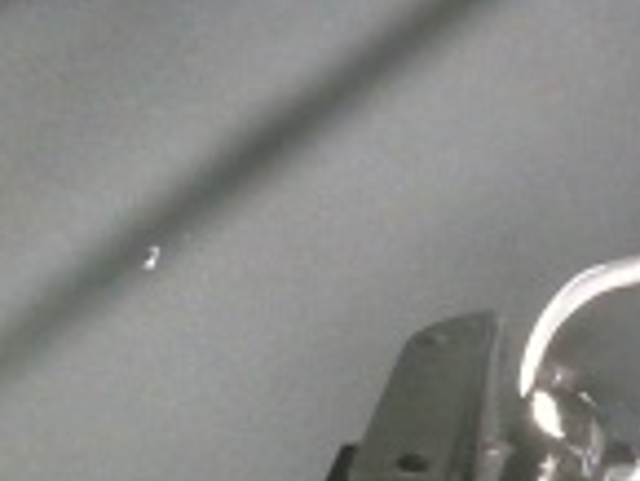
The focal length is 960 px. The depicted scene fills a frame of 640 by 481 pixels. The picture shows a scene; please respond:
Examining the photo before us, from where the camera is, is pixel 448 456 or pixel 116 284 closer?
pixel 448 456

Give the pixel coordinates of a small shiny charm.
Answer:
(584,474)

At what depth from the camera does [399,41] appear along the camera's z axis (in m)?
0.144

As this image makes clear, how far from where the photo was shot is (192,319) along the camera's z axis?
0.146 meters

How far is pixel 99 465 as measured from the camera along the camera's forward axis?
147mm

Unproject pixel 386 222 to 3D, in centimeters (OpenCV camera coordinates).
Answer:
(1.0, -0.3, 14.3)

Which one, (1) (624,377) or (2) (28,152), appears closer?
(1) (624,377)

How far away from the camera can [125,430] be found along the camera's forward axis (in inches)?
5.77

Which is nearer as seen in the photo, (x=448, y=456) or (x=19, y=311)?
(x=448, y=456)

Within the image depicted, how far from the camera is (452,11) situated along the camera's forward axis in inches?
5.64

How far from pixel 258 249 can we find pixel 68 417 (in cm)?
3.6

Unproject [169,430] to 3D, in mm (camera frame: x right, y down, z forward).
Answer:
(-21, 28, 146)

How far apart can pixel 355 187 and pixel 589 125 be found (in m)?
0.036

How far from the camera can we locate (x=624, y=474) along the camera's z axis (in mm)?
122

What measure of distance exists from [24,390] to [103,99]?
43 mm

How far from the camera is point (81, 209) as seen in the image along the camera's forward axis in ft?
0.488

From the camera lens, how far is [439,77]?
14.3 cm
